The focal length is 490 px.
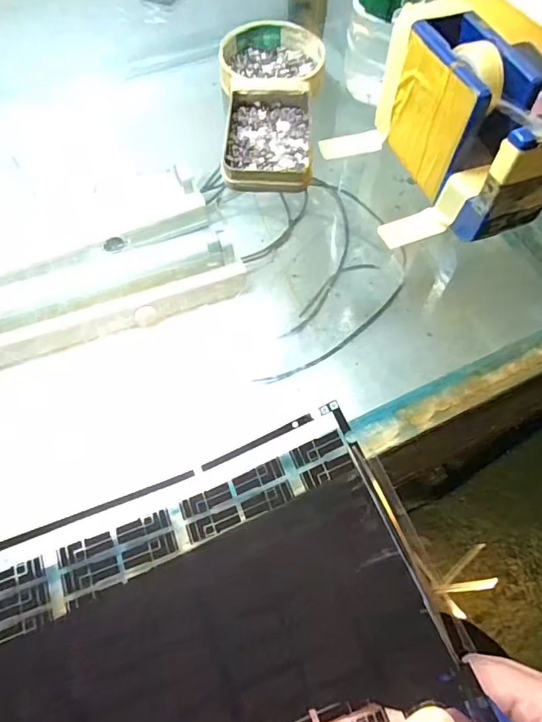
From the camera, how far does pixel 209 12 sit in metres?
0.68

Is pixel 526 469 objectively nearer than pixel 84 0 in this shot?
No

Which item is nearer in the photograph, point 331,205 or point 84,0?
point 331,205

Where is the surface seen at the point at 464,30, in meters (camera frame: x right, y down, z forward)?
(0.120, -0.205, 0.304)

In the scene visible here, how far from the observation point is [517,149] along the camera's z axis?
25.0 centimetres

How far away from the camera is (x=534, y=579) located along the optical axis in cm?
95.1

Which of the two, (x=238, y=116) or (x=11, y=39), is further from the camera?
(x=11, y=39)

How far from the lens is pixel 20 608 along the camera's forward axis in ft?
0.71

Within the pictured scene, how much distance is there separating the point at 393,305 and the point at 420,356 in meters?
0.06

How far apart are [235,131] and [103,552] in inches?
11.58

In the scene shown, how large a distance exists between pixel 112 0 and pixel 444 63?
0.56 m

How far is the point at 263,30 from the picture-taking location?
40.5 cm

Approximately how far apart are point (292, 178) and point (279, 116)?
0.07 m

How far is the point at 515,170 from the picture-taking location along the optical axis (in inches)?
10.19

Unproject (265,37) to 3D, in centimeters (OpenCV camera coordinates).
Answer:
(-0.5, -27.0, 40.8)

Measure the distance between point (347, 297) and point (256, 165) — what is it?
195 millimetres

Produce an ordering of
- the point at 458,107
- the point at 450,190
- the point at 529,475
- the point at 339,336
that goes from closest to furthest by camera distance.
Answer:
the point at 458,107
the point at 450,190
the point at 339,336
the point at 529,475

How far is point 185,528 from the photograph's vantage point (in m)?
0.23

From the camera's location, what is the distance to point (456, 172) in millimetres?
306

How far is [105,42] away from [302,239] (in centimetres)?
42.2

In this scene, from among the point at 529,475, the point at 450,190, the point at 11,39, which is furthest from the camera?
the point at 529,475

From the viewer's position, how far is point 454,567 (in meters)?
0.95

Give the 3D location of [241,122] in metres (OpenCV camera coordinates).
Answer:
(-0.022, -0.179, 0.366)
